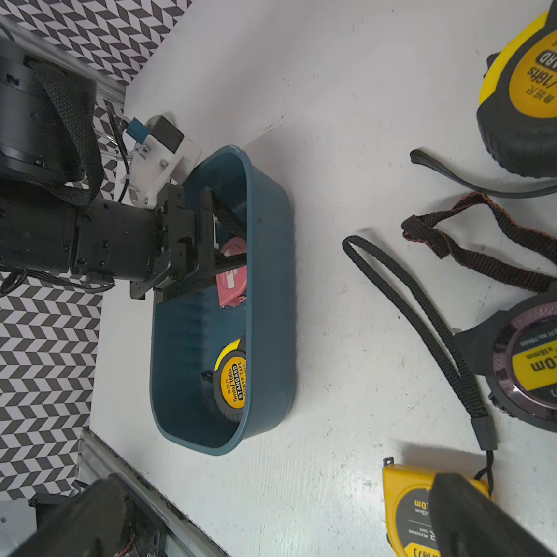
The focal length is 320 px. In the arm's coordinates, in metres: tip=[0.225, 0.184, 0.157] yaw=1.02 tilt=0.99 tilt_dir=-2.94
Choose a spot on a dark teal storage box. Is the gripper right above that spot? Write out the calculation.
Dark teal storage box: pixel (268, 310)
Spot straight below the gripper: (429, 428)
Gap right in the image ≈ -0.094 m
Gap up in the image ≈ 0.073 m
Image right, in the arm's axes = (cos(yaw), sin(yaw)) = (cos(1.02), sin(1.02)) = (0.523, 0.852)
Image up, in the arm's axes = (-sin(yaw), cos(yaw)) = (-0.852, 0.523)
Move = gap right * image right + gap up * image up = -0.094 * (0.523, 0.852) + 0.073 * (-0.852, 0.523) = (-0.111, -0.042) m
New position = tip + move = (0.225, 0.184) + (-0.111, -0.042) = (0.114, 0.142) m
Length of the move = sqrt((-0.111)^2 + (-0.042)^2) = 0.119 m
Lined up (within 0.02 m)? 0.119 >= 0.02, so no
